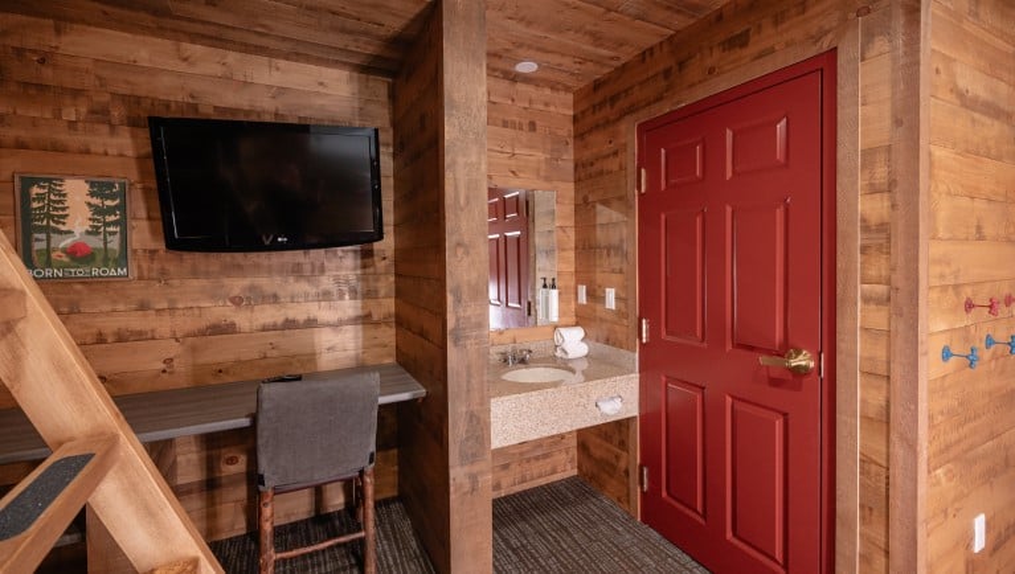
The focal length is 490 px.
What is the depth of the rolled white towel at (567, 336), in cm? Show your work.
Opposite edges: (553, 337), (585, 333)
Physical size ≈ 18.4 cm
Apparent size = √((585 - 553)² + (337 - 333)²) = 32 px
Depth = focal length · physical size / apparent size = 490 · 18.4 / 32 = 281.8 cm
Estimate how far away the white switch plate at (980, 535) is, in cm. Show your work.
Opposite edges: (980, 513), (978, 552)
Physical size ≈ 13.8 cm
Apparent size = √((980 - 978)² + (552 - 513)²) = 39 px
Depth = focal length · physical size / apparent size = 490 · 13.8 / 39 = 173.4 cm
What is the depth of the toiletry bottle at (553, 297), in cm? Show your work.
Opposite edges: (553, 276), (553, 322)
Physical size ≈ 27.0 cm
Apparent size = 322 - 276 = 46 px
Depth = focal length · physical size / apparent size = 490 · 27.0 / 46 = 287.6 cm
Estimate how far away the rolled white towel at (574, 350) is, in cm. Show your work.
Opposite edges: (555, 353), (589, 348)
Physical size ≈ 19.3 cm
Apparent size = √((589 - 555)² + (353 - 348)²) = 34 px
Depth = focal length · physical size / apparent size = 490 · 19.3 / 34 = 278.1 cm
